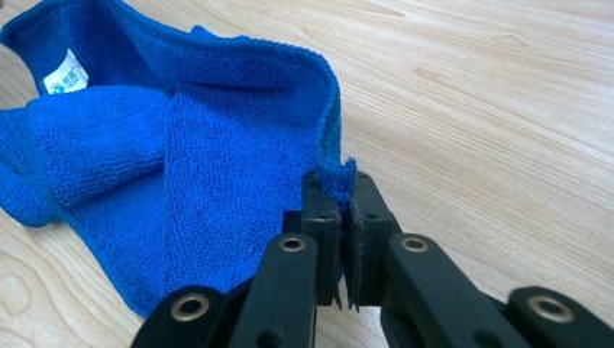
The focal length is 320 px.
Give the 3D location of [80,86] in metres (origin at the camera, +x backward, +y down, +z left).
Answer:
(-0.191, -0.053, 0.138)

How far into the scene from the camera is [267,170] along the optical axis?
13.5 centimetres

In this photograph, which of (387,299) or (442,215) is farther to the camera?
(442,215)

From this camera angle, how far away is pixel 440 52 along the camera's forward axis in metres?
0.206

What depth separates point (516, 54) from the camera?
19.8 cm

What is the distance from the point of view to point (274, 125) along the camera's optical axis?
0.469 ft

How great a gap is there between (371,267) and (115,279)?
0.100 m

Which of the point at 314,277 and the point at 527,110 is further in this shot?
the point at 527,110

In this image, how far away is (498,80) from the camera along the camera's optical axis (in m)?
0.187

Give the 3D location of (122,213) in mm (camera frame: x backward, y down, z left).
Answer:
(-141, 18, 83)

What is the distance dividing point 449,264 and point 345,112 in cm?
13.3

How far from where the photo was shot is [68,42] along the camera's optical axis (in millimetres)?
187

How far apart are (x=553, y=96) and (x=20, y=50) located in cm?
31.5

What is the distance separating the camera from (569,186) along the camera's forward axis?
144 mm

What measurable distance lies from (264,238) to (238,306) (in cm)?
5.7

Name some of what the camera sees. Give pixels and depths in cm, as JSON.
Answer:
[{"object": "blue microfibre cloth", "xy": [180, 161], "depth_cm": 14.1}]

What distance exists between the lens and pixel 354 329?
120mm

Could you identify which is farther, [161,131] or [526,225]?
[161,131]
